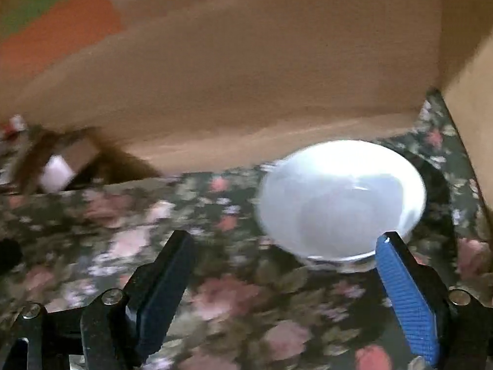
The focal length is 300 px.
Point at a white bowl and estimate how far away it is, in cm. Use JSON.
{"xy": [341, 199], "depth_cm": 29.4}
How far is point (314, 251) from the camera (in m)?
0.259
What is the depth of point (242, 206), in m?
0.333
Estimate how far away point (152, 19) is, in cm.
25.2
